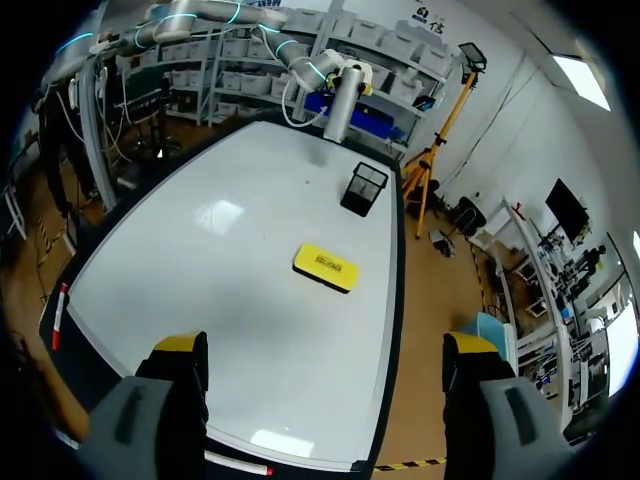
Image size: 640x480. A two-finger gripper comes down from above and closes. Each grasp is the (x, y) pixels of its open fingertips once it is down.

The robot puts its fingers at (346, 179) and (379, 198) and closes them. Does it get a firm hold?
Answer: Yes

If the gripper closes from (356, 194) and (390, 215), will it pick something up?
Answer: No

